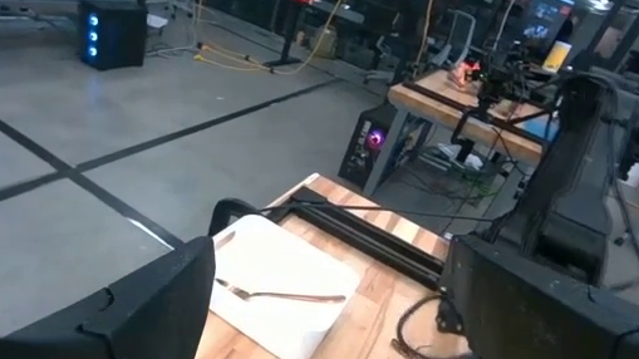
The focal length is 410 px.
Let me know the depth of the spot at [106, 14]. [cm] 322cm
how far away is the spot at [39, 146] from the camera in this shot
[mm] 2190mm
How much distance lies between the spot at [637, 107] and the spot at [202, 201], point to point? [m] 1.98m
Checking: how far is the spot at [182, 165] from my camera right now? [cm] 246cm
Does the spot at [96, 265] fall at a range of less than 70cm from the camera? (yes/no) no
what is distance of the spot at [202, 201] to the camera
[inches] 86in
